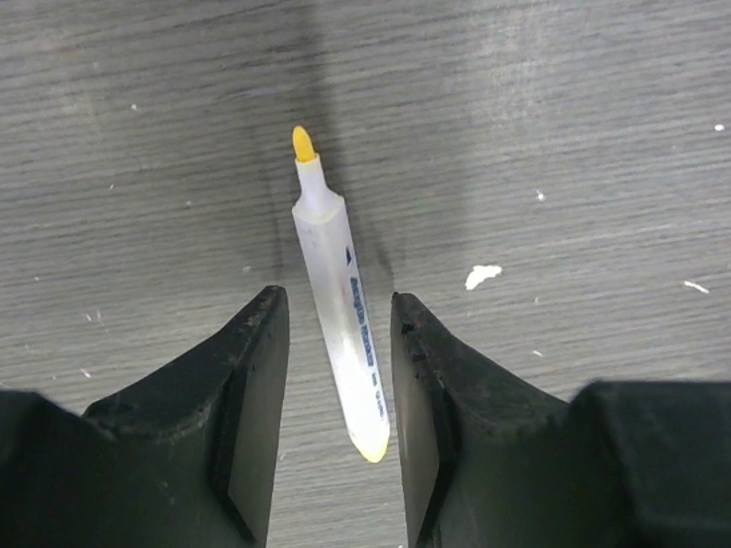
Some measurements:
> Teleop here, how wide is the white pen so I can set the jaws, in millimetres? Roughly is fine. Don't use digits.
twelve millimetres
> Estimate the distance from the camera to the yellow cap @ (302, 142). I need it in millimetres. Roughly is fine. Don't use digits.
one hundred twenty-six millimetres
